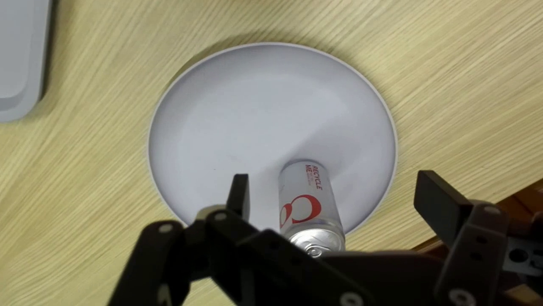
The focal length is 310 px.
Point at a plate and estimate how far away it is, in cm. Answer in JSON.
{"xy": [254, 119], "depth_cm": 32.0}
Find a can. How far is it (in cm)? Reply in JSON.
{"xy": [312, 200], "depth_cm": 28.3}
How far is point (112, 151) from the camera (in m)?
0.35
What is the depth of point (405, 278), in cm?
8.4
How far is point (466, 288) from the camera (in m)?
0.07
